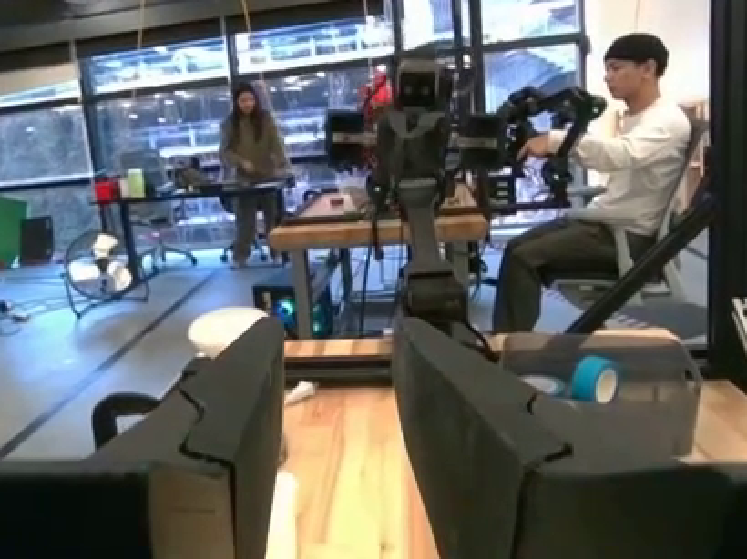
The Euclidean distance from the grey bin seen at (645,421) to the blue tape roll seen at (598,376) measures seven centimetres.
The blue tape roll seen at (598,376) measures five centimetres across.
